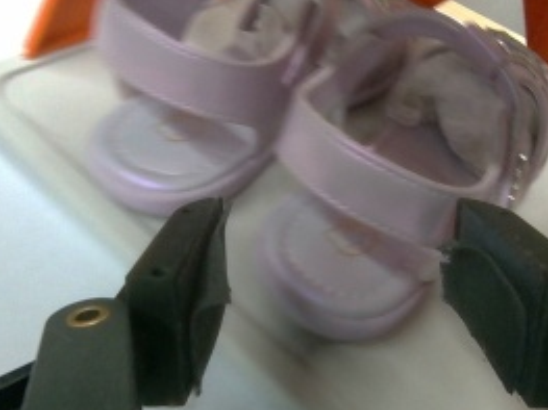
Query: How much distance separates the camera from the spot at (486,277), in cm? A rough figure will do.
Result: ~8 cm.
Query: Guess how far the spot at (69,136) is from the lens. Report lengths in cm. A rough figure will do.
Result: ~17 cm.
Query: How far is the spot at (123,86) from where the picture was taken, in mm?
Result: ~165 mm.
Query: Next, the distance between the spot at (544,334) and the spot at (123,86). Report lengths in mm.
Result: ~150 mm.
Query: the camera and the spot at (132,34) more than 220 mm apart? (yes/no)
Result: No.
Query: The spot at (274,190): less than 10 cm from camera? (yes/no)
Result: No.
